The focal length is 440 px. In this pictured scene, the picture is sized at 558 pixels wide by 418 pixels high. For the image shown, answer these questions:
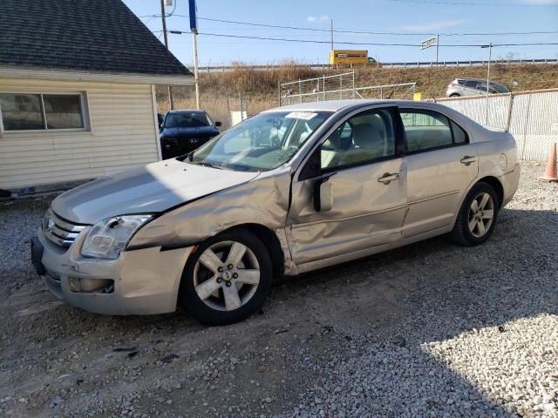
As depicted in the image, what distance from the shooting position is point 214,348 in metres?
3.01

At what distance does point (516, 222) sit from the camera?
5781mm

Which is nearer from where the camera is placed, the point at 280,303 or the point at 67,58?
the point at 280,303

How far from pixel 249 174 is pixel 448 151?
224cm

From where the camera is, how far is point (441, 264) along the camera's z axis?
4.46 meters

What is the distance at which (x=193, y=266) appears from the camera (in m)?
3.14

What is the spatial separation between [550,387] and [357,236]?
5.94 ft

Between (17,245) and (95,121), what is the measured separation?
16.1ft

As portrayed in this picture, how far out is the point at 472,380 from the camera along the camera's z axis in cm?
262

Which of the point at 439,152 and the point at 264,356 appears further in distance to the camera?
the point at 439,152

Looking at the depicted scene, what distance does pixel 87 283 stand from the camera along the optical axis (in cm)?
299

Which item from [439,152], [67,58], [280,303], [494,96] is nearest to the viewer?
[280,303]

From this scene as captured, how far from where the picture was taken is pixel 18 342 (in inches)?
126

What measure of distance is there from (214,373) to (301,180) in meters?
1.60

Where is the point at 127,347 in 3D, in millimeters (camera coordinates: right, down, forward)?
(-1069, 976, 3082)

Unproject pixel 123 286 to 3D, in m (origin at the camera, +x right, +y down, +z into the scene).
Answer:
(-1.05, 0.53, 2.95)

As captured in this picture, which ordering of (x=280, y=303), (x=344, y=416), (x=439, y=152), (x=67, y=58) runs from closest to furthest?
(x=344, y=416) → (x=280, y=303) → (x=439, y=152) → (x=67, y=58)

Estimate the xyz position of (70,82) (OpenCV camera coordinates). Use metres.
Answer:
(-4.44, -2.70, 9.28)

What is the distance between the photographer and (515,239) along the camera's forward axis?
5137 millimetres

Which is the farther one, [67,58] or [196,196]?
[67,58]

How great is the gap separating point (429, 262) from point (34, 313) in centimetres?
372

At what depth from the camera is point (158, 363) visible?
2.87m

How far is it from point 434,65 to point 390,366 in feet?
165
